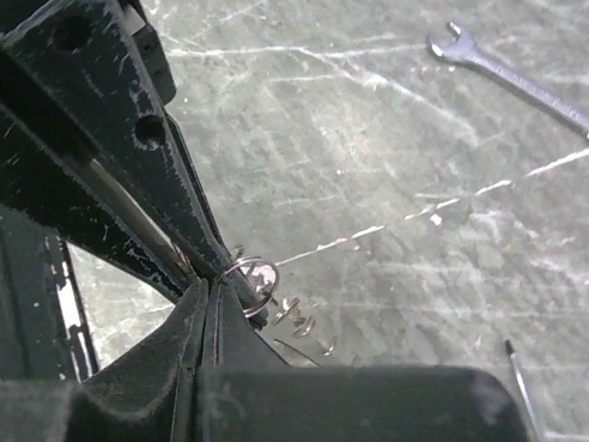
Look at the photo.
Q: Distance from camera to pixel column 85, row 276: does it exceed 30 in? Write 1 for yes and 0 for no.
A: 0
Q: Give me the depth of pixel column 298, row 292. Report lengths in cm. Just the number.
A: 35.8
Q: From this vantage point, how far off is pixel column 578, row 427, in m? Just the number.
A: 0.339
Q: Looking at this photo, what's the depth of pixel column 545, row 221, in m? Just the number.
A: 0.386
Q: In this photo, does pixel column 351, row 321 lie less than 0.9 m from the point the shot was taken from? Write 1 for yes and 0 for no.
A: 1
